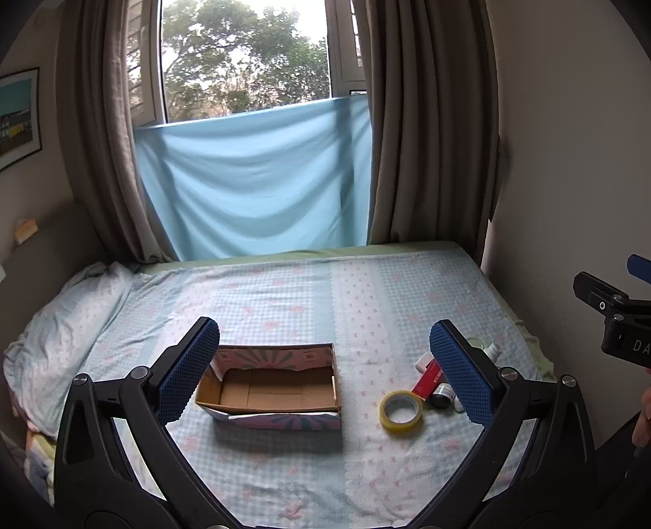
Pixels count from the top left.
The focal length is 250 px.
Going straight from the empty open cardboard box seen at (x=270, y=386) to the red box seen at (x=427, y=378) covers 362 millimetres.
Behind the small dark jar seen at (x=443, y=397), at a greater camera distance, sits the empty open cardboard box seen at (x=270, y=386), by 117 millimetres.
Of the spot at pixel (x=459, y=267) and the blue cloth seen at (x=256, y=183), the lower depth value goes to the spot at pixel (x=459, y=267).
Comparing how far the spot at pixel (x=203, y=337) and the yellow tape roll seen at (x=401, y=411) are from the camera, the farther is the yellow tape roll seen at (x=401, y=411).
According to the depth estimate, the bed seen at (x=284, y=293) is 824 millimetres from the camera.
